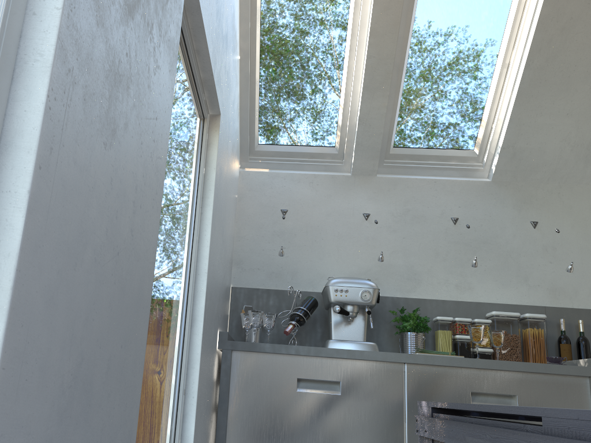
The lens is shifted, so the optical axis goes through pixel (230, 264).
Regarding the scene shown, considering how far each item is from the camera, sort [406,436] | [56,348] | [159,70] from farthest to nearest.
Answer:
[406,436]
[159,70]
[56,348]

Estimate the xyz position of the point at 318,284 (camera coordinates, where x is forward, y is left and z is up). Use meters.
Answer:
(3.49, -0.59, -0.14)

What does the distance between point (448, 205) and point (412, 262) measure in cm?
51

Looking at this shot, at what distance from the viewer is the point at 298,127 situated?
3.70 metres

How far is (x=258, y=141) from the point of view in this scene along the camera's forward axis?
379 cm

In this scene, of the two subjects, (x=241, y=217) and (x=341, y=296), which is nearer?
(x=341, y=296)

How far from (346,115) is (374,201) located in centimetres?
64

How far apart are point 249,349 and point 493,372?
4.37 ft

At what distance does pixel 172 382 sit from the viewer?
2.03 m

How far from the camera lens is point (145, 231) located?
1.25 m

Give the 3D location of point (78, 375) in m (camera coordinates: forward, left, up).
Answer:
(0.86, 0.27, -0.19)

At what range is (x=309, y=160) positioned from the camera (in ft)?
12.3

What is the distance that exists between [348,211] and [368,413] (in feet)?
4.83

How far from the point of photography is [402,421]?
2719mm

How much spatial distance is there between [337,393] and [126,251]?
2.01 meters

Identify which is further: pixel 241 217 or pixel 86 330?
pixel 241 217

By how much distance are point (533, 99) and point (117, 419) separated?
339 centimetres

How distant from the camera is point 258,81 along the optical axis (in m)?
3.54

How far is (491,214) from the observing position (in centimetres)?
352

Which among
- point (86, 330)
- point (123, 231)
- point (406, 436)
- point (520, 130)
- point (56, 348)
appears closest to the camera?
point (56, 348)

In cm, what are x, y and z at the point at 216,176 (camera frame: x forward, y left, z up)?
(249, 8, 44)

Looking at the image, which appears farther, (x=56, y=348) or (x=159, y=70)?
(x=159, y=70)

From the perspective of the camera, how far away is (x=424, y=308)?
3383 millimetres
